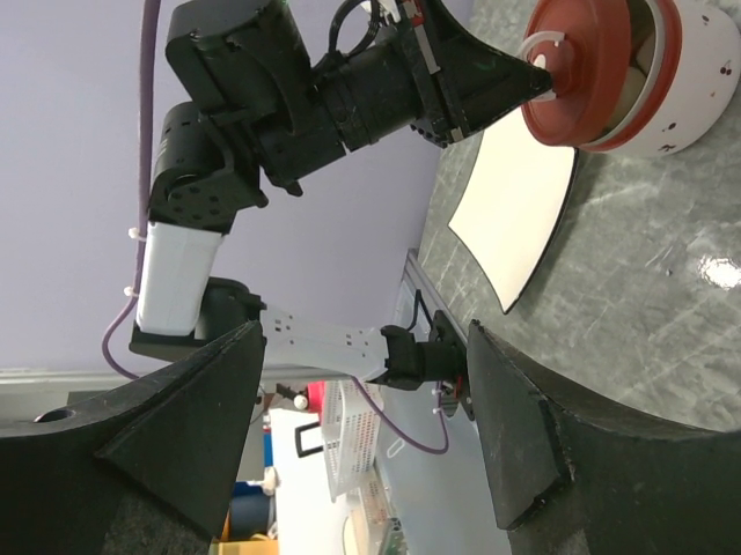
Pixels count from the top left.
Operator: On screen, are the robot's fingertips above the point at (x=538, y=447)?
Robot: Yes.
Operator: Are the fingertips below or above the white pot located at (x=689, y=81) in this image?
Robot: Below.
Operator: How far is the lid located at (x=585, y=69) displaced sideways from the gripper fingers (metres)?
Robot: 0.143 m right.
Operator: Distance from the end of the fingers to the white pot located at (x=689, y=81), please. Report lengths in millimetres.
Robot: 299 mm.
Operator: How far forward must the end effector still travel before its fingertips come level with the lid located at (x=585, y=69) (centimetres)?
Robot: 22.2 cm.
